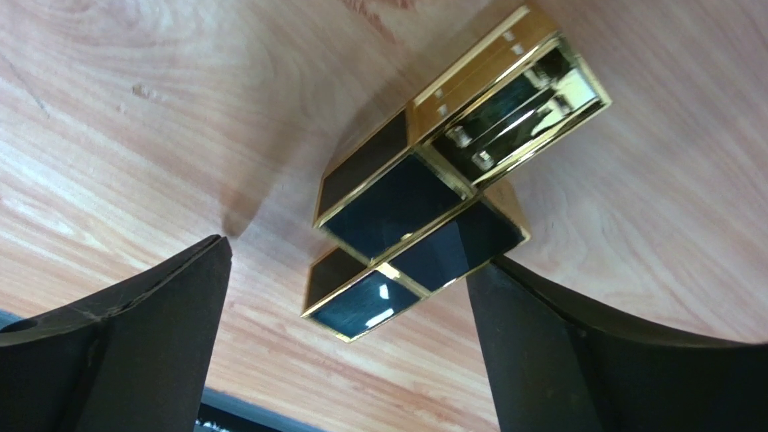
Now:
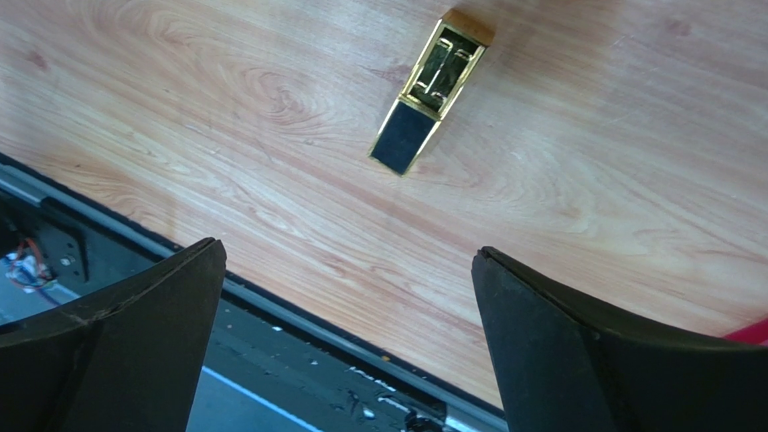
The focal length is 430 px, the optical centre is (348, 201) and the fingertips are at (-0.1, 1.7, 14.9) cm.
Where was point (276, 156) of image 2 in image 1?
[58, 104]
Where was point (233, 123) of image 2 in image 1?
out of view
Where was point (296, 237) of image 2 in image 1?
[92, 249]
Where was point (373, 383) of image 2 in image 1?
[201, 428]
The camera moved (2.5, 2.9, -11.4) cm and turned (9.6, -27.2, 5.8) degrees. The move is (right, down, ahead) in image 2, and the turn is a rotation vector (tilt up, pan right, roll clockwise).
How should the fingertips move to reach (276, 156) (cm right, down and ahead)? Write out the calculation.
Match in image 1: (58, 104)
Lens distortion: small
Without the rotation = (58, 104) rotated by (-9.6, 27.2, -5.8) degrees = (296, 203)
Parallax in y = 203 - 156 = 47 px
Pixels from centre = 203 - 201 = 2 px
Depth = (focal length * move down - pixels from centre * move ahead) / parallax = (430 * 2.9 - 2 * (-11.4)) / 47 = (1247 - (-22.8)) / 47 = 1269.8 / 47 = 27.0 cm
Right of the camera = (x - centre x) * depth / focal length = (276 - 348) * 27.0 / 430 = -4.5 cm
Down from the camera = (y - centre y) * depth / focal length = (156 - 201) * 27.0 / 430 = -2.8 cm
Offset = (right, down, depth) - fingertips = (-4.5, -2.8, 27.0) - (-0.1, 1.7, 14.9) = (-4.4, -4.5, 12.1) cm
Between the fingers? no
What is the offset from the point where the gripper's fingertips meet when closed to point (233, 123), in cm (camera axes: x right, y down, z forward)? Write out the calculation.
Match in image 1: out of view, so can't triangulate
Depth by eye: about 26.3 cm
Right of the camera = (x - centre x) * depth / focal length = (233 - 348) * 26.3 / 430 = -7.0 cm
Down from the camera = (y - centre y) * depth / focal length = (123 - 201) * 26.3 / 430 = -4.8 cm
Offset = (right, down, depth) - fingertips = (-7.0, -4.8, 26.3) - (-0.1, 1.7, 14.9) = (-6.9, -6.5, 11.4) cm
Between the fingers? no
